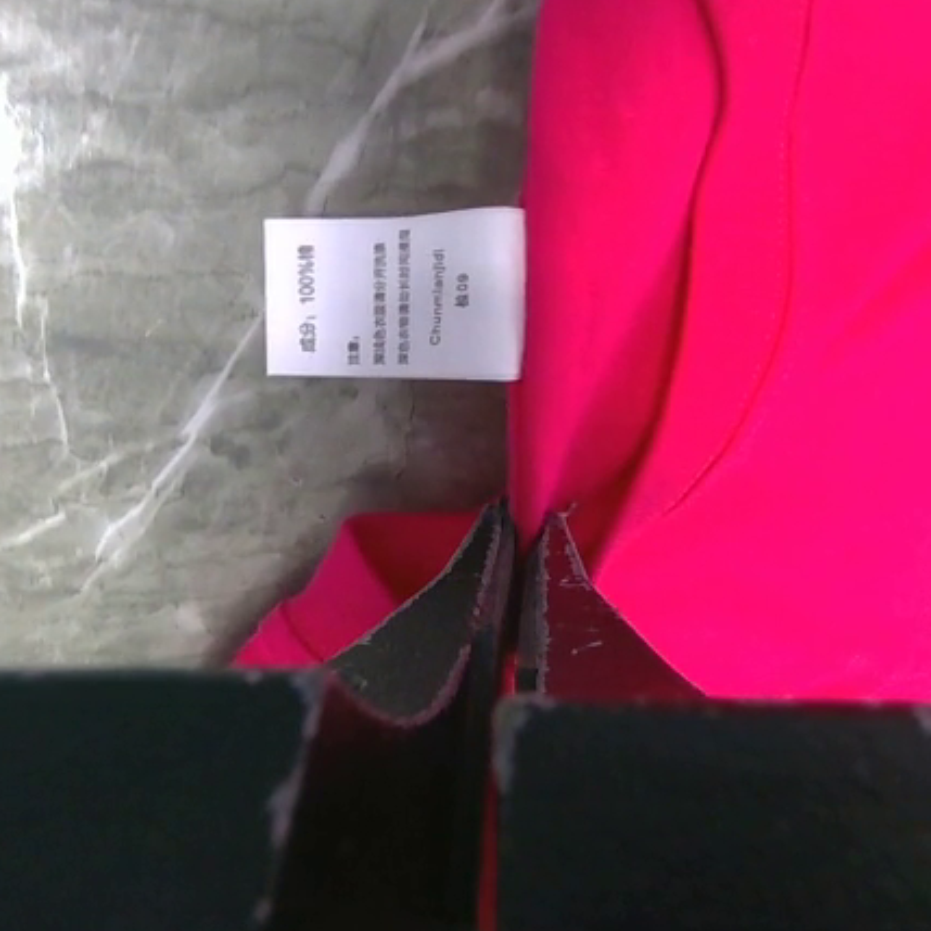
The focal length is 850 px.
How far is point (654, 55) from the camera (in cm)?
13.8
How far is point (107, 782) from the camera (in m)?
0.031
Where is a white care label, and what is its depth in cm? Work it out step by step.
Pixel: (415, 296)
Edge pixels: (268, 295), (524, 295)
Size in pixels = 524 − 268 = 256 px
True size ≈ 4.4 cm
Depth = focal length × true size ÷ size in pixels = 850 × 4.4 ÷ 256 = 14.6 cm
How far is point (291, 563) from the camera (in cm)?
17.6
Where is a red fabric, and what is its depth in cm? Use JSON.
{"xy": [886, 398], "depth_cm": 20.2}
